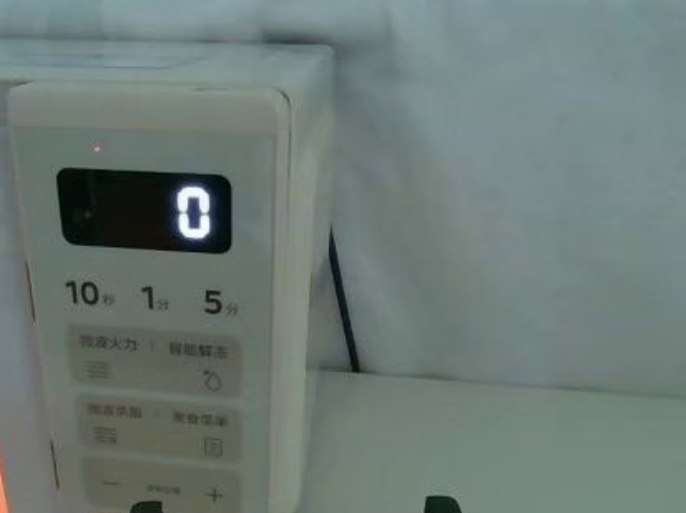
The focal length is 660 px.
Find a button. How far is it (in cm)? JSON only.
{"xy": [117, 482], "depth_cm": 23.5}
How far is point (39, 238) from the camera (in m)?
0.20
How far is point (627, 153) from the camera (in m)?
0.43
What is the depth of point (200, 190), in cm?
18.7
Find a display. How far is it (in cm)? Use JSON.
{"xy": [165, 211], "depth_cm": 19.1}
